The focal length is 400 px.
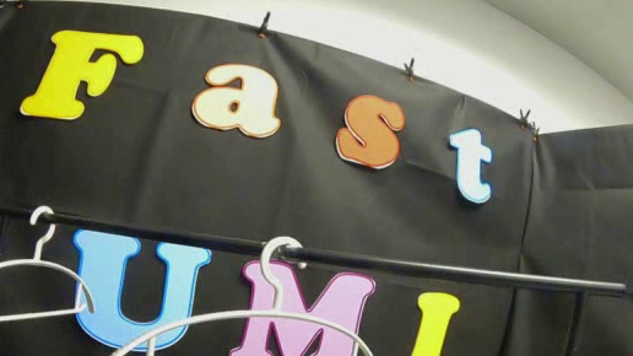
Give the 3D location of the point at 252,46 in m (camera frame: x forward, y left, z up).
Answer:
(1.169, 0.188, 0.479)

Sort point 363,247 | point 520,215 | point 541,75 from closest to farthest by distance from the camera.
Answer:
point 363,247 → point 520,215 → point 541,75

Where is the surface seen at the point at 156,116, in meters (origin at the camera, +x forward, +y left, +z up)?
(0.983, 0.420, 0.202)

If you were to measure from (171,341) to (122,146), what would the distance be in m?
0.57

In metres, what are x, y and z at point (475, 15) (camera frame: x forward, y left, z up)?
(1.952, -0.919, 1.086)

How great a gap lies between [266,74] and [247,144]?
0.28 metres

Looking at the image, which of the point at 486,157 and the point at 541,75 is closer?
the point at 486,157

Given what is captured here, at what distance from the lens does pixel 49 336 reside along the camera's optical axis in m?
0.69

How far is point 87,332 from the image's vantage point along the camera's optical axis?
0.72 metres

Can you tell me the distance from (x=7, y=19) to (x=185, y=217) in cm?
102.0

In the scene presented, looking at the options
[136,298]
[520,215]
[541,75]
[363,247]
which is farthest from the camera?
[541,75]

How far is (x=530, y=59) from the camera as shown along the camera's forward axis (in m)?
1.94

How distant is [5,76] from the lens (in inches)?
33.78

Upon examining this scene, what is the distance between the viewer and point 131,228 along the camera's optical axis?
0.47 m

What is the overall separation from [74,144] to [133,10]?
571mm

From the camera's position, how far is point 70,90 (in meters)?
0.92

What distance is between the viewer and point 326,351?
2.858ft

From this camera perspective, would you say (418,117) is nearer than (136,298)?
No

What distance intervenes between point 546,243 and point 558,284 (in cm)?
81.2

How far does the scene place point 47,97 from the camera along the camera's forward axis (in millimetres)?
892

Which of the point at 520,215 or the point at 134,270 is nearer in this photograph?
the point at 134,270

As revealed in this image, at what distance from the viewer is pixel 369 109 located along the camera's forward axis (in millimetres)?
1183

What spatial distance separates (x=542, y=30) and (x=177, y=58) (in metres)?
2.29
